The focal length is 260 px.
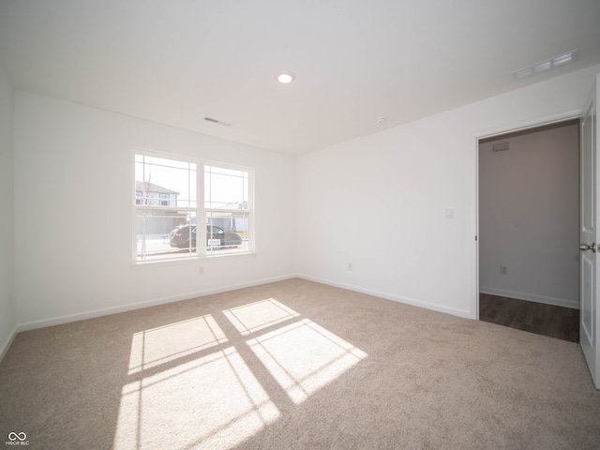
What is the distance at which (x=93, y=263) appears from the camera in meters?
3.14

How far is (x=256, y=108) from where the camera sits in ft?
10.2

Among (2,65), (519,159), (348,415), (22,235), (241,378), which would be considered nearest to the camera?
(348,415)

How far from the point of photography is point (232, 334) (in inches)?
106

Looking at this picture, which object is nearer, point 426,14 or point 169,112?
point 426,14

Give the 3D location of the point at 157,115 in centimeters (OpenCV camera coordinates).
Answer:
(-186, -143, 335)

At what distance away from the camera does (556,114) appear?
2.52 m

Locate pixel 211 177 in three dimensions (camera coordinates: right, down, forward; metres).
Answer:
(-1.48, -0.79, 4.26)

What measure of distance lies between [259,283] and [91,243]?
8.42 feet

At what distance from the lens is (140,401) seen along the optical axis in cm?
168

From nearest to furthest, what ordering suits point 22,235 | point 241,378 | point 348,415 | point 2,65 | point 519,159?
point 348,415 < point 241,378 < point 2,65 < point 22,235 < point 519,159

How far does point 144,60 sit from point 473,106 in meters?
3.51

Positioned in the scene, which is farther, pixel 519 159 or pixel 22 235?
pixel 519 159

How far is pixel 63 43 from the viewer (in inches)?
79.6

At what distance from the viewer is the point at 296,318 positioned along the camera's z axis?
3109mm

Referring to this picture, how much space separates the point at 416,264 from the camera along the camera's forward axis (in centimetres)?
355

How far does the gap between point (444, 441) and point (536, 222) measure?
12.4 feet

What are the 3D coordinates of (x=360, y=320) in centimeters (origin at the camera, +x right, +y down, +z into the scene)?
(72, 113, 303)

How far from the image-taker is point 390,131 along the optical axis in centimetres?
382

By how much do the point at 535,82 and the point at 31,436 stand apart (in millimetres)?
4821

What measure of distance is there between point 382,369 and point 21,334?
142 inches

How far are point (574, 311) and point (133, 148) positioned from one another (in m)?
6.19

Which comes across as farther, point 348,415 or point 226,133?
point 226,133
